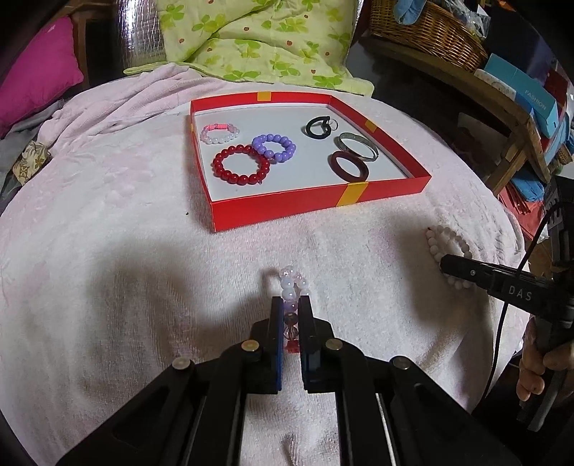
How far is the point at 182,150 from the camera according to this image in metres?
0.232

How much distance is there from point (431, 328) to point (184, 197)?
24.8 cm

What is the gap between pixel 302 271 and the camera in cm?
16.0

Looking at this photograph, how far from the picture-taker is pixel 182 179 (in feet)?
0.663

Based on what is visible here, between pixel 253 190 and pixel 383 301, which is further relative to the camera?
pixel 253 190

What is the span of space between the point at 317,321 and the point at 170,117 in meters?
0.413

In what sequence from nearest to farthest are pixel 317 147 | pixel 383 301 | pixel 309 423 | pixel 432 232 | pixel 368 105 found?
pixel 309 423, pixel 383 301, pixel 432 232, pixel 317 147, pixel 368 105

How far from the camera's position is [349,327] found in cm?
14.0

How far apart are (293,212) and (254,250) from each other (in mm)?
48

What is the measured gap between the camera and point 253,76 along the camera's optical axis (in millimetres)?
478

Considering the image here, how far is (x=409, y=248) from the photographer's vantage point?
0.617 ft

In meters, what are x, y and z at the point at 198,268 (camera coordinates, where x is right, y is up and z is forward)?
(-0.064, -0.016, 0.150)

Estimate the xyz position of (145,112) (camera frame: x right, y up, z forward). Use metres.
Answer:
(-0.291, 0.276, 0.322)

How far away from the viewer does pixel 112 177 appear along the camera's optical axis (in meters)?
0.192

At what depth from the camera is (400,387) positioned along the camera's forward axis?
0.052 m

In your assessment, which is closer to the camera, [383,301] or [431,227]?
[383,301]

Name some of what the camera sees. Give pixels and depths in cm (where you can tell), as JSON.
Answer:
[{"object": "red bracelet", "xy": [240, 168]}, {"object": "pale pink bracelet", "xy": [220, 133]}, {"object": "dark bangle", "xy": [350, 165]}, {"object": "purple bracelet", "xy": [274, 147]}, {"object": "silver cuff", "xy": [357, 144], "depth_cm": 28.3}, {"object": "red box", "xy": [273, 207], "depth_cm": 16.9}]

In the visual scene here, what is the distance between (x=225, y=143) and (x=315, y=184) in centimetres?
12.3
